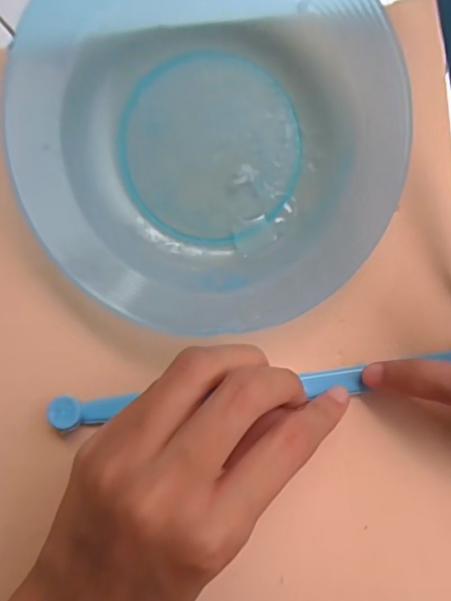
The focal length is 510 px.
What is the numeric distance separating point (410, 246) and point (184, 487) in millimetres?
125

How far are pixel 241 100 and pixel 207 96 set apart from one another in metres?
0.012

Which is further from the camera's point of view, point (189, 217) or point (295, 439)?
point (189, 217)

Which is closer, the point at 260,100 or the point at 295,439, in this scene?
the point at 295,439

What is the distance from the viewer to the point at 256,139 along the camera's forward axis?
19.8cm

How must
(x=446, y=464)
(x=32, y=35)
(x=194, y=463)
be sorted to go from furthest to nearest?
(x=446, y=464), (x=32, y=35), (x=194, y=463)

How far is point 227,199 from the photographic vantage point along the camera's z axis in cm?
20.1

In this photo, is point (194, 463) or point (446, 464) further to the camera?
point (446, 464)

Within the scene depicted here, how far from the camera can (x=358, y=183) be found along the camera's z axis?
18.9 cm

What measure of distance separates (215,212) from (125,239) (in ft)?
0.117

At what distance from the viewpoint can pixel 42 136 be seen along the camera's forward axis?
18.5 cm

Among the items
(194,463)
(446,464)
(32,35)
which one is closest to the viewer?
(194,463)

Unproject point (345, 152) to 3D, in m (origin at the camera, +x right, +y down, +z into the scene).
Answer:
(0.043, -0.052, 0.192)

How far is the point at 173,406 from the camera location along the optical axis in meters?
0.158

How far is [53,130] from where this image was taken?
7.38 inches

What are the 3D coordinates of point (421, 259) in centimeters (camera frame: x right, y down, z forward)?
(7.6, -1.5, 20.0)

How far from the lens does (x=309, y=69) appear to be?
0.193 m

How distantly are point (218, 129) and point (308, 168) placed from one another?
0.036 m

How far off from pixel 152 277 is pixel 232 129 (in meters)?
0.063

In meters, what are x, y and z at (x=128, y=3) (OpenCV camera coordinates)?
(-0.032, -0.096, 0.186)

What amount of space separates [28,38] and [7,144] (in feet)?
0.109

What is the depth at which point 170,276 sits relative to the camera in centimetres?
18.9

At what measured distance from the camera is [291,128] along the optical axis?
19.8 cm
